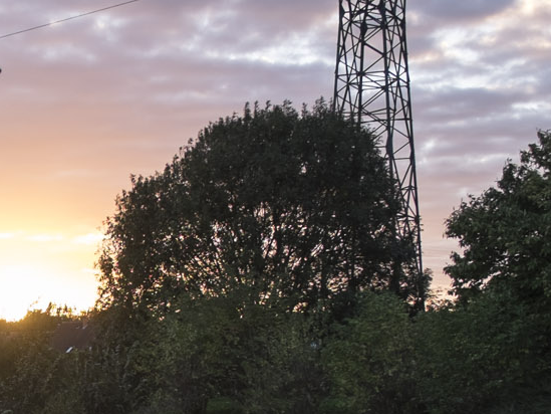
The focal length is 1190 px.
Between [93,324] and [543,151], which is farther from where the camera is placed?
[93,324]

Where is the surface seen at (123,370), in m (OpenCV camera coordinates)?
(-2.87, 3.11, 22.65)

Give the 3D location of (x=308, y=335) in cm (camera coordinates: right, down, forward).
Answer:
(71, 302, 2895)

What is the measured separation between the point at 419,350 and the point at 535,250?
281 centimetres

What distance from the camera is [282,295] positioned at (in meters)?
31.9

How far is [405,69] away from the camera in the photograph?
32.4 metres

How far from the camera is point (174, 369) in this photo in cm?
2967

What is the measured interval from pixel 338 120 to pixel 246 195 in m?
3.41

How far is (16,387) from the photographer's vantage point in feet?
77.7

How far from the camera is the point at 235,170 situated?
34.9 metres

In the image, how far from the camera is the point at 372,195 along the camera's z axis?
3528 cm

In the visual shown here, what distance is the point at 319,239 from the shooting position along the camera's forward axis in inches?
1372

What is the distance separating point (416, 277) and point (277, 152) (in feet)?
17.5

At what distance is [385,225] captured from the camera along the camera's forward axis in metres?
35.6

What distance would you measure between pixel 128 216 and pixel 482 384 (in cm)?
1663

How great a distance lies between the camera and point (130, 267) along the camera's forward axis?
36686mm

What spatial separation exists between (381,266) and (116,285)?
802 cm

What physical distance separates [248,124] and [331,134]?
94.3 inches

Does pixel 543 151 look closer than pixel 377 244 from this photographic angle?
Yes

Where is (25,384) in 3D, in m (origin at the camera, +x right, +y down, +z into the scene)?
(-5.03, 3.61, 23.77)

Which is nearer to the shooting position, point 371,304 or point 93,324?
point 371,304
